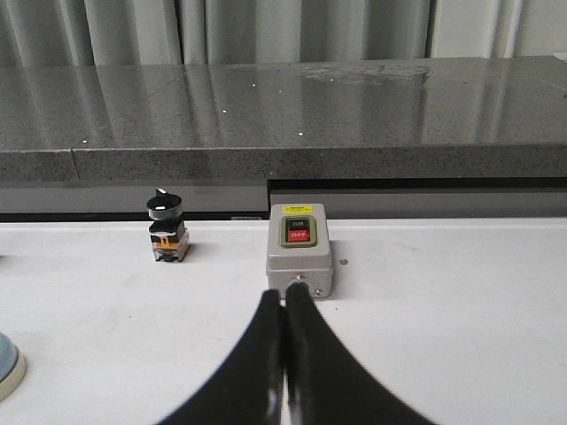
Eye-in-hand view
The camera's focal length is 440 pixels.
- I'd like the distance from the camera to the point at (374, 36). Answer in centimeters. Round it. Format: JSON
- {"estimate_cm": 104}
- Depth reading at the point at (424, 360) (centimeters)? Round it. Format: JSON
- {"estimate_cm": 33}
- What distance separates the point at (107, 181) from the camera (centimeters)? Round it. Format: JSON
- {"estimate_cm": 52}
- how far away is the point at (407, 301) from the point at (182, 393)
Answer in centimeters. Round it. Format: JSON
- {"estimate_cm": 21}
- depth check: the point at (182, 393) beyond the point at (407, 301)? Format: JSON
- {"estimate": false}
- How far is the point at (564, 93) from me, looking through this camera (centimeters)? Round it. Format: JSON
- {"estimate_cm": 68}
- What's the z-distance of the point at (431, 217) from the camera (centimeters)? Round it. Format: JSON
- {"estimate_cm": 53}
